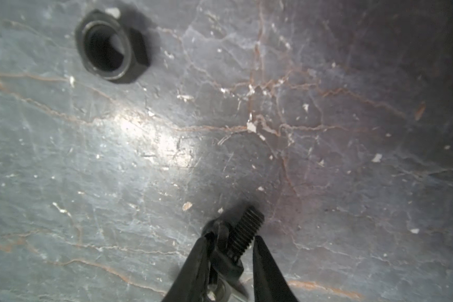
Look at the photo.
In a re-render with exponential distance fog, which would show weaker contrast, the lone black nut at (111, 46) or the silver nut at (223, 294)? the silver nut
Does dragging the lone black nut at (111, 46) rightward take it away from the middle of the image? no
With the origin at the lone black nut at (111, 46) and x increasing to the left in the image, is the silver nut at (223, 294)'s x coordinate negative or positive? negative
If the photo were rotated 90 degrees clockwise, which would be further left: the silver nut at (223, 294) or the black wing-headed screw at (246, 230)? the silver nut
